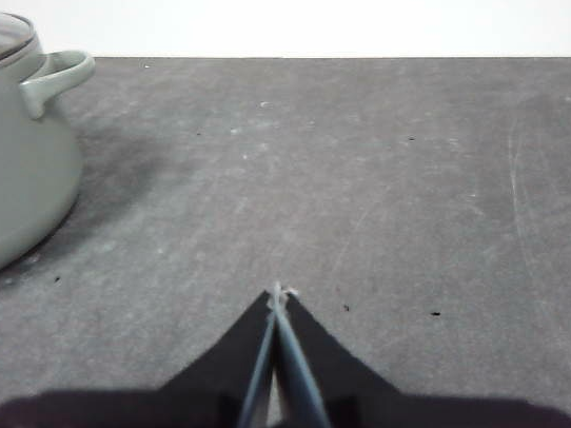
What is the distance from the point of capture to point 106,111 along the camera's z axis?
572mm

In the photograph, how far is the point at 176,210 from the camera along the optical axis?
389 mm

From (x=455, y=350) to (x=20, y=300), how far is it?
268 millimetres

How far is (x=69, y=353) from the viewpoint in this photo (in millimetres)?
271

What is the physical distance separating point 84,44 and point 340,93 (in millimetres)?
446

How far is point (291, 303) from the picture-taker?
0.124 meters

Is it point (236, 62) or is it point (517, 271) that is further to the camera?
point (236, 62)

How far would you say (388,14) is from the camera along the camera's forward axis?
0.676m

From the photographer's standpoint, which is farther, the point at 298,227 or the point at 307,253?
the point at 298,227

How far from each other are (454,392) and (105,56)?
733 mm

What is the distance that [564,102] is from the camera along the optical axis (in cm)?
54.0

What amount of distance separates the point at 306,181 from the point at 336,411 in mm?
356

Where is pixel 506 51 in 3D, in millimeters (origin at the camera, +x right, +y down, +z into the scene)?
(314, -232, 680)

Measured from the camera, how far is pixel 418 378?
0.818 feet

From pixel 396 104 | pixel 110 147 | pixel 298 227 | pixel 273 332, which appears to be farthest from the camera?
pixel 396 104

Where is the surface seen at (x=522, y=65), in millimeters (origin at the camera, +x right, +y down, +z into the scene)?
(323, -202, 653)

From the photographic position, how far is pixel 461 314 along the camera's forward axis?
28.4 centimetres

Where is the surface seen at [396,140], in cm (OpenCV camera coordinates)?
(11.2, -7.4, 47.8)

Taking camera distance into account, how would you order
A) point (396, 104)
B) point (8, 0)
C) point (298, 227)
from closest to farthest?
point (298, 227), point (396, 104), point (8, 0)

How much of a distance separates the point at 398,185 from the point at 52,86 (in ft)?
0.897

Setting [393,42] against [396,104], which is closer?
[396,104]

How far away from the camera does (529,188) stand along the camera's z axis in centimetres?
39.6

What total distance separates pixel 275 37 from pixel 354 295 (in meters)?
0.528
